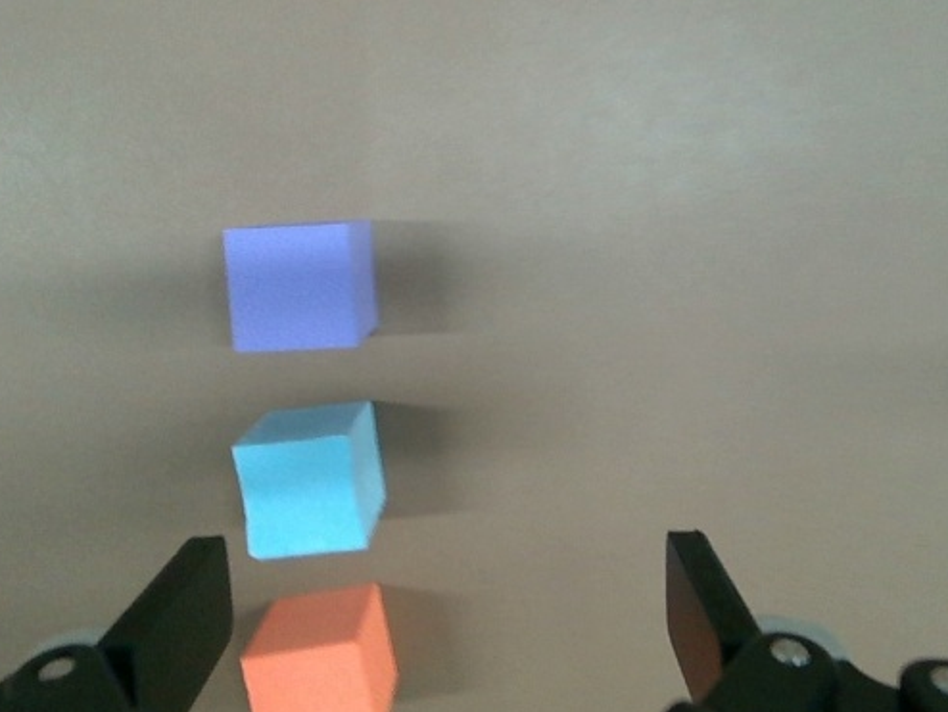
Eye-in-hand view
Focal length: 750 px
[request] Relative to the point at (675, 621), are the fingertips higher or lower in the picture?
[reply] Higher.
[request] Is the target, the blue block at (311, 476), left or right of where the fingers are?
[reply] Left.
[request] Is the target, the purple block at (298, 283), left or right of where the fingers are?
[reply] Left.
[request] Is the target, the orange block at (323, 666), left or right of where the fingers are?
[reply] Left.
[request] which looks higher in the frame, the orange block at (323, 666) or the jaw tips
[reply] The jaw tips.
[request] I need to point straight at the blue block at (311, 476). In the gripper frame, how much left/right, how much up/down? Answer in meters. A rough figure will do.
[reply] Left: 0.08 m / down: 0.06 m.
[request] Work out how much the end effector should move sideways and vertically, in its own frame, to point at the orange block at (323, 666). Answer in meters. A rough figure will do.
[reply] Left: 0.08 m / down: 0.16 m.
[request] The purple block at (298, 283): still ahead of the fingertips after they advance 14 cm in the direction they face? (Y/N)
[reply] Y.
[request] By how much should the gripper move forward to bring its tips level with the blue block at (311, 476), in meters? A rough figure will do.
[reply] 0.20 m.
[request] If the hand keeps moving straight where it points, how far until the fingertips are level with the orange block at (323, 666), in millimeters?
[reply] 198 mm.
